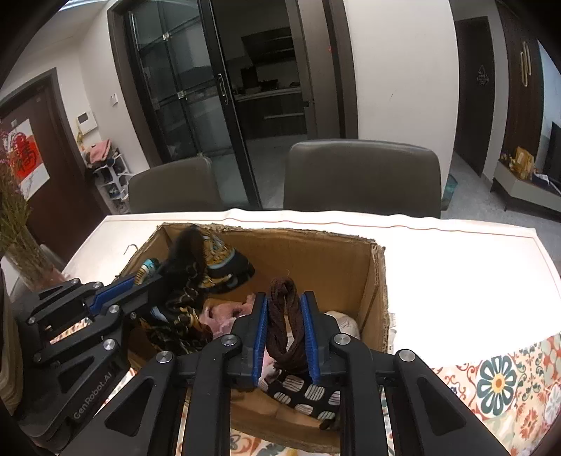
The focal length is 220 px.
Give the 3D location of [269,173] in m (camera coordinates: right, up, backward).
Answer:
(-0.157, 0.733, -2.243)

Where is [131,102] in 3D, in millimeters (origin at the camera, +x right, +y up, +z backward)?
(-1148, 1050, -1064)

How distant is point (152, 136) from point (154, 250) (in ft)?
5.50

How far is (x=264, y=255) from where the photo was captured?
0.666 ft

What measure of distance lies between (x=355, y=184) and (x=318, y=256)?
32.8 cm

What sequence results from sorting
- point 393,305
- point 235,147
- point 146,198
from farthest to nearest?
1. point 235,147
2. point 146,198
3. point 393,305

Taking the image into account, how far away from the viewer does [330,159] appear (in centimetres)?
44.8

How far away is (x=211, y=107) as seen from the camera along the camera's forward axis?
1.17 m

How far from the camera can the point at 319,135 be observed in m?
1.29

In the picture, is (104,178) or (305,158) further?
(104,178)

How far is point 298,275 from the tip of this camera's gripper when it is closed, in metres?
0.08

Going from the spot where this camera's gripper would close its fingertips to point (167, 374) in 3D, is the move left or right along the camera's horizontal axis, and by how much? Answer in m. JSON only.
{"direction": "left", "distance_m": 0.040}

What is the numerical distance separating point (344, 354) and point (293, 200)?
1.481ft

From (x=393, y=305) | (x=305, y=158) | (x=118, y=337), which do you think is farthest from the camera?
(x=305, y=158)

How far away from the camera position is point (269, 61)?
2.43 metres

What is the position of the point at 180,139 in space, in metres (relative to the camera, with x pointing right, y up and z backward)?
(-0.791, 0.781, -1.376)

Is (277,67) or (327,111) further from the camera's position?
(277,67)

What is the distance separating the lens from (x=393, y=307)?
0.855 ft

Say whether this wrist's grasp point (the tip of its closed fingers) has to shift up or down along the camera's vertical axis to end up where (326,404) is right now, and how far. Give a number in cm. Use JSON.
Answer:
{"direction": "down", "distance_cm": 11.9}

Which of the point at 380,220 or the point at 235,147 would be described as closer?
the point at 380,220

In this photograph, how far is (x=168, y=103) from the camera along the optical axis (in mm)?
1160

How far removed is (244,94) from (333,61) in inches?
94.20

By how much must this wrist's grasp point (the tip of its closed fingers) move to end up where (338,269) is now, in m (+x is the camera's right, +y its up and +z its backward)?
(0.048, 0.011, -0.057)

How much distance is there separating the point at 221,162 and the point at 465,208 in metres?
2.07

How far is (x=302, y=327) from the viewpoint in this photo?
0.10m

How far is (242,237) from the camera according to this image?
0.642ft

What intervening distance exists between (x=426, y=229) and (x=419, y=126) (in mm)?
905
